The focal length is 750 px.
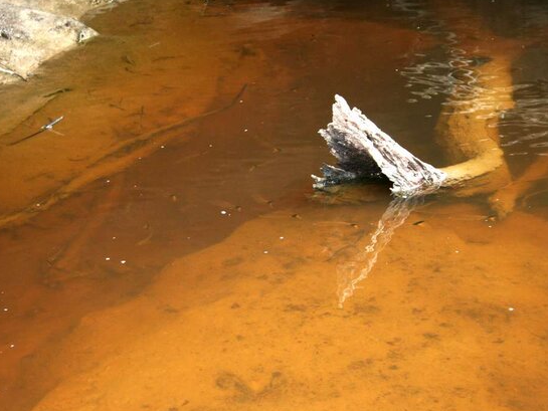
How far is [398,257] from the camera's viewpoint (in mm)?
4241

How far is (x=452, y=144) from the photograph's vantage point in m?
5.54

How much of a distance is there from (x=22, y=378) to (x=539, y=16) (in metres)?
7.07

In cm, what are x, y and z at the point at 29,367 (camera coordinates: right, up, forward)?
(-119, -79, 362)

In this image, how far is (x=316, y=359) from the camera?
3.49 meters

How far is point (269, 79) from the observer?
7020mm

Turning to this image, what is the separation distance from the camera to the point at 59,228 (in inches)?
190

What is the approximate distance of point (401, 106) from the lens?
625cm

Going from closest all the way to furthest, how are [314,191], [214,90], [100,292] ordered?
[100,292]
[314,191]
[214,90]

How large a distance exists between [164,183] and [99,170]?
0.61 m

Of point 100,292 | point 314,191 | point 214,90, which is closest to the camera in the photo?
point 100,292

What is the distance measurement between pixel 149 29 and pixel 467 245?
5706 millimetres

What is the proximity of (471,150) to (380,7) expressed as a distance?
4.34m

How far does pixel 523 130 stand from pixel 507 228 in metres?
1.52

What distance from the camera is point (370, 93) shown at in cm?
654

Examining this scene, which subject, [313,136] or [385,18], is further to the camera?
[385,18]

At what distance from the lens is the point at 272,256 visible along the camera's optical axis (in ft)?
14.2

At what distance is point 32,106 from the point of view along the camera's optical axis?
6.81m

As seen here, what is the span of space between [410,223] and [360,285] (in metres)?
0.75

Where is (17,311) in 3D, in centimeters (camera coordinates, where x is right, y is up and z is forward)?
(-139, -57, 405)

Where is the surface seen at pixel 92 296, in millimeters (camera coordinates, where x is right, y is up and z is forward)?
(-1003, -504, 4115)

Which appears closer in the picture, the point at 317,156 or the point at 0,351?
the point at 0,351

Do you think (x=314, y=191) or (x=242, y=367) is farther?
(x=314, y=191)
